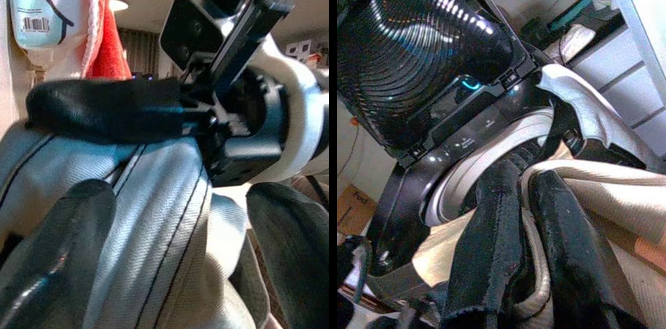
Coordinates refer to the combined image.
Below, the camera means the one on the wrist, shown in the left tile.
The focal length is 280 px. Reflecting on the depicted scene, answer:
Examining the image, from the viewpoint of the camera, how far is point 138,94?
113mm

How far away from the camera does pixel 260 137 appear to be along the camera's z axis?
11.6 cm

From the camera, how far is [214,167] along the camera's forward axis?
0.385ft

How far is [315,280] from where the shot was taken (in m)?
0.063

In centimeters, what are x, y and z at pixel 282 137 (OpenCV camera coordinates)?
(5.1, -1.2, 12.3)

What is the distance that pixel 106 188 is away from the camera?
3.42 inches

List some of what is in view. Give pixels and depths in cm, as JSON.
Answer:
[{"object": "pale cloth", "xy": [139, 205], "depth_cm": 10.4}]

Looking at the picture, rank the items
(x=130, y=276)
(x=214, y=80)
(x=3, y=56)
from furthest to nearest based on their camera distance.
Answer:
(x=3, y=56)
(x=214, y=80)
(x=130, y=276)

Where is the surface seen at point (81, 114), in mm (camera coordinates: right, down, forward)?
(-32, -19, 106)

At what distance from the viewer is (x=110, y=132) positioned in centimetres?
11.1

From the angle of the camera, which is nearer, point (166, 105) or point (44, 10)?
point (166, 105)

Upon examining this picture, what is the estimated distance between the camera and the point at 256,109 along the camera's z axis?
11.9 cm

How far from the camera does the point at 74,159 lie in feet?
0.354

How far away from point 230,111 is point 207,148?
20mm

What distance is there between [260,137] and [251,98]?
0.018 metres

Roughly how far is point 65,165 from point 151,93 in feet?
0.144

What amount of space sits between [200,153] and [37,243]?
0.076 m

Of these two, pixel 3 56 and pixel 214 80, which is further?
pixel 3 56
